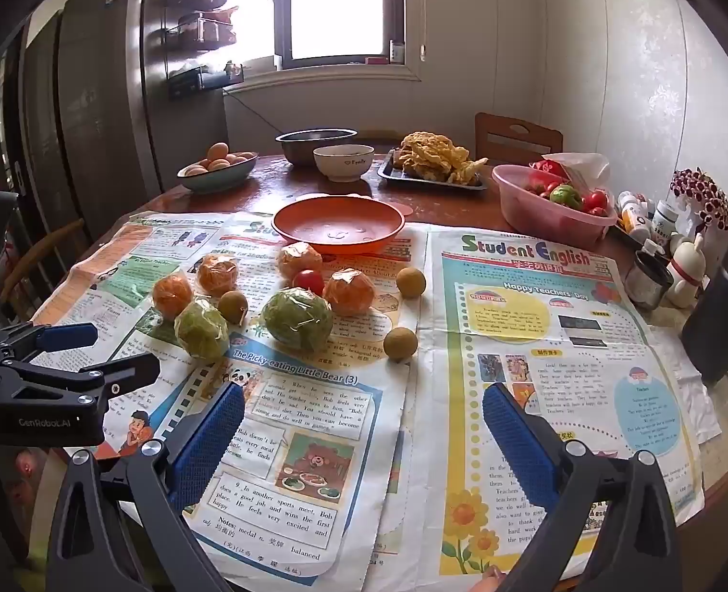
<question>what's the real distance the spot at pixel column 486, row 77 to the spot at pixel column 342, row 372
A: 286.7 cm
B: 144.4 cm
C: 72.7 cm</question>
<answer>B</answer>
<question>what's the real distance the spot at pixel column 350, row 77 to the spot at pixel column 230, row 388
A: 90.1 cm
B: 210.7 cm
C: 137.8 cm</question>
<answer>C</answer>
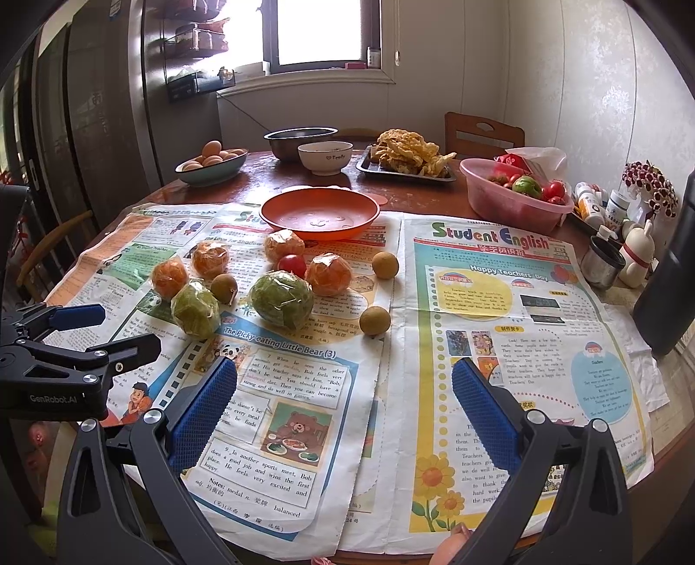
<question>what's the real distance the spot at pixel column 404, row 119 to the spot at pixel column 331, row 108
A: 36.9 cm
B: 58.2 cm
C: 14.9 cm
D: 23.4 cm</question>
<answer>A</answer>
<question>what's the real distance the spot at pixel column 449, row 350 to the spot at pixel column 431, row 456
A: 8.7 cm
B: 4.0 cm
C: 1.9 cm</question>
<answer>A</answer>
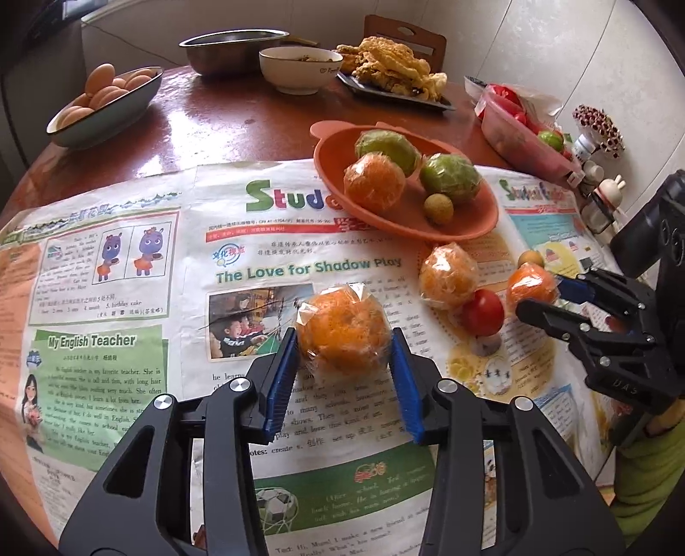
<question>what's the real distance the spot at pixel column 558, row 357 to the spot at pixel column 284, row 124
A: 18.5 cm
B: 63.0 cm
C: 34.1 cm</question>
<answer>C</answer>
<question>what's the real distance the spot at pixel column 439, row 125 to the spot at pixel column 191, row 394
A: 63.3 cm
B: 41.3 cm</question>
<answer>B</answer>
